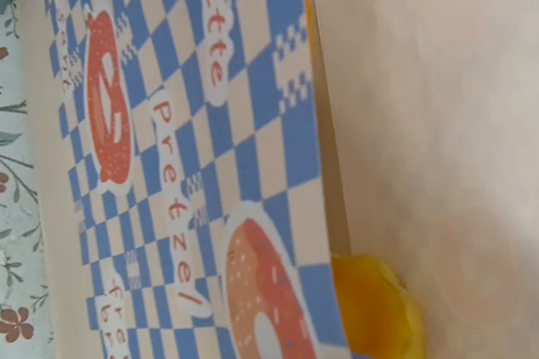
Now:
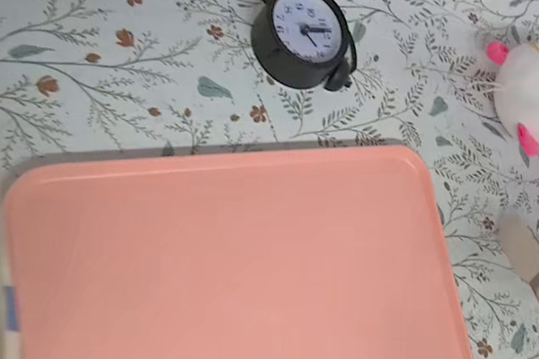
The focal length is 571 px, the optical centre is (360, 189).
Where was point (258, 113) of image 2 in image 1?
out of view
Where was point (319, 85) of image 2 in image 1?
out of view
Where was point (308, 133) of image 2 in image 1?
out of view
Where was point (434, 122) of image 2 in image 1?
out of view
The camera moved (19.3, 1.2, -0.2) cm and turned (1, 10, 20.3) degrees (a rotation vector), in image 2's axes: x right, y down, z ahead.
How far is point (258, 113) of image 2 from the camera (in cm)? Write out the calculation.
Same point in image 1: out of view, so can't triangulate
Depth by eye: about 52.7 cm
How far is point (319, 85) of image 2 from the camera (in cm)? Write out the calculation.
Same point in image 1: out of view, so can't triangulate
Depth by eye: about 56.8 cm
